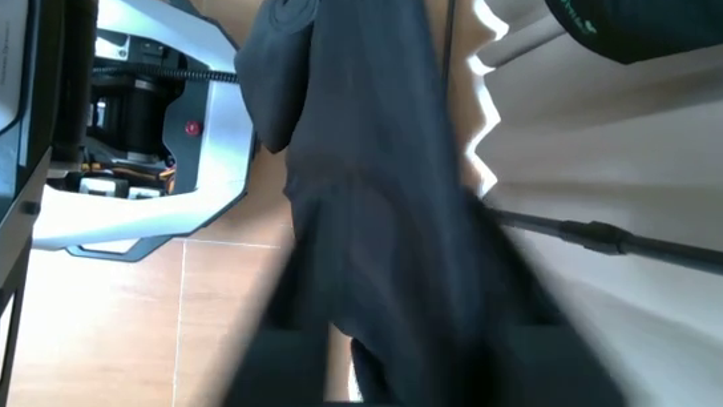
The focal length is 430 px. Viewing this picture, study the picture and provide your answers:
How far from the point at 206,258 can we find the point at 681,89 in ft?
3.479

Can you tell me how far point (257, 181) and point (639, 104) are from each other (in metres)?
0.864

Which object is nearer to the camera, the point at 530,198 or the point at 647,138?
the point at 647,138

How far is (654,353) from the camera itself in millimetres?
606

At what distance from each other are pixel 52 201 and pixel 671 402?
1139mm

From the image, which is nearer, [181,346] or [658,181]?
[658,181]

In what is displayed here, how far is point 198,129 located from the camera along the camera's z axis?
88.0 cm

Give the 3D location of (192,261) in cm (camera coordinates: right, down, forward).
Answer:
(-45.0, 15.4, 113.1)

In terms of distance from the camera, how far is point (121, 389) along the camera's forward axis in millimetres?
1128

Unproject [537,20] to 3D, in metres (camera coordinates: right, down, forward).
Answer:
(0.397, -0.412, 0.964)

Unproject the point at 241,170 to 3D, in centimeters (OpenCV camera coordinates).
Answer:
(-25.5, -6.8, 90.8)

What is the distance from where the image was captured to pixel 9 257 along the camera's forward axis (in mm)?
317

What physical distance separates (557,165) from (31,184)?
0.840 meters

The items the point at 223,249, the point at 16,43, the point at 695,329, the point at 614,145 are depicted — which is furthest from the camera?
the point at 223,249

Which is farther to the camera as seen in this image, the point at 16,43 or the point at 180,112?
the point at 180,112

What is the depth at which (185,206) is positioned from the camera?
92.4 cm

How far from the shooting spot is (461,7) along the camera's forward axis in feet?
3.867

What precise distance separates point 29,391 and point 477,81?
1.454 m

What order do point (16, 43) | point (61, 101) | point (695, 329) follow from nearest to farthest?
1. point (16, 43)
2. point (61, 101)
3. point (695, 329)

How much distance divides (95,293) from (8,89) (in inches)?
37.56

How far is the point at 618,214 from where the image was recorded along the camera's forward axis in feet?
2.219

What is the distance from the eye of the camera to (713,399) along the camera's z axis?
510mm

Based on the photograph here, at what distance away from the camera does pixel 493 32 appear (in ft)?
3.868
